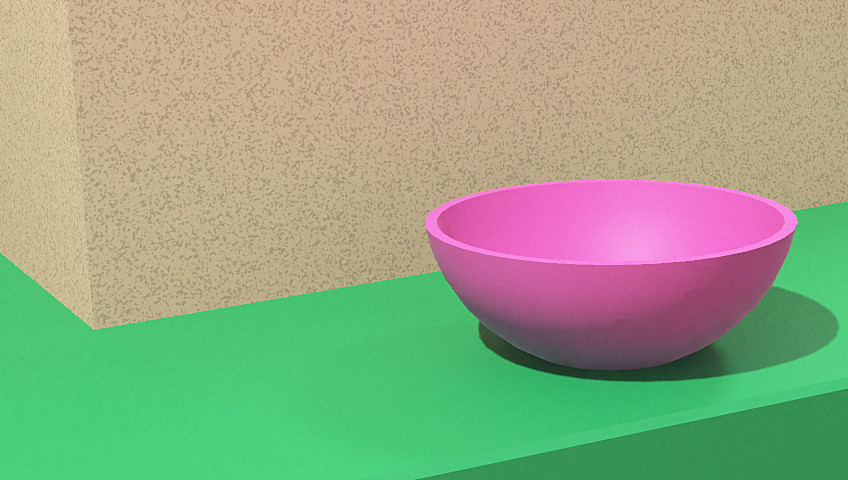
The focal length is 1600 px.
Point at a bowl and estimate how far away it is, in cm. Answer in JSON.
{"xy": [607, 294], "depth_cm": 36.0}
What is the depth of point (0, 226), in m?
0.517
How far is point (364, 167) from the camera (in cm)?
46.5
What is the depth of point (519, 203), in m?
0.437
